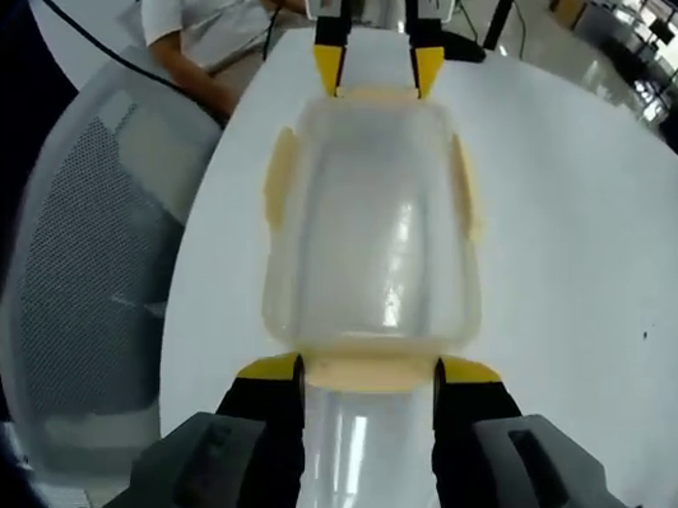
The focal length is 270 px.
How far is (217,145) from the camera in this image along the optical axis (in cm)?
29.4

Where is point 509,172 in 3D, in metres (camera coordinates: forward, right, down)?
(0.249, 0.189, -0.090)

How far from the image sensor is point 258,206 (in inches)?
10.03

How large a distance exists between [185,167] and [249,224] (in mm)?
118

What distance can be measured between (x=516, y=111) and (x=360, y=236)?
0.301 meters

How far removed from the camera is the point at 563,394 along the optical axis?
0.174 m

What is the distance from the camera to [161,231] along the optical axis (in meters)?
0.257

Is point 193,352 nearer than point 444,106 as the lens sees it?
Yes

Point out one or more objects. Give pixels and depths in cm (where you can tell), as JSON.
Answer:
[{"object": "white shirt", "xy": [208, 5]}, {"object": "container", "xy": [371, 234], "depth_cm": 21.5}]

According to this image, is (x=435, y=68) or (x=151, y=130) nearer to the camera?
(x=435, y=68)

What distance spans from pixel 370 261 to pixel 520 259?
15.2 centimetres

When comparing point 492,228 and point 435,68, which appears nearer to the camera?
point 435,68

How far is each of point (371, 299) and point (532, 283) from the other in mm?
161

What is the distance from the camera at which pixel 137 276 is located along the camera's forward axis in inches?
9.16

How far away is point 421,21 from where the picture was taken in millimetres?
124

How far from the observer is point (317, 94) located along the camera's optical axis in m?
0.299

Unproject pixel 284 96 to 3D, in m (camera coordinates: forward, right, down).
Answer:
(0.303, -0.075, -0.202)

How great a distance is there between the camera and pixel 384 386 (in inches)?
4.49
